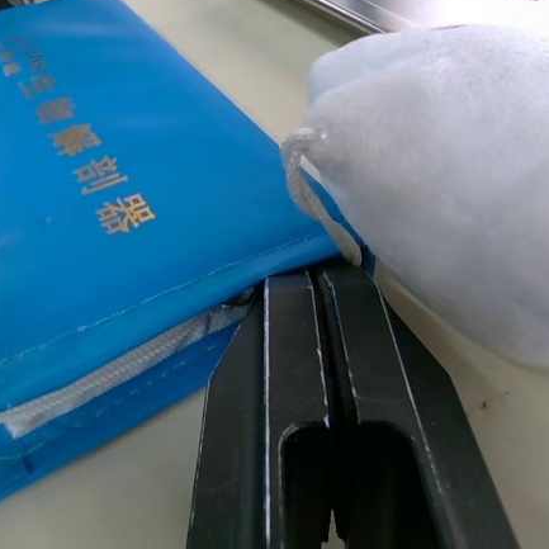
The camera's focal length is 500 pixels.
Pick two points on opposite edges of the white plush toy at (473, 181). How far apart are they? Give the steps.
True span ≈ 4.7 cm
Edges: (473, 25), (473, 339)
Apparent span = 339 - 25 = 314 px
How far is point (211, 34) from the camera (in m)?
0.201
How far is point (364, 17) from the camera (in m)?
0.166
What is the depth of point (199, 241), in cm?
9.6
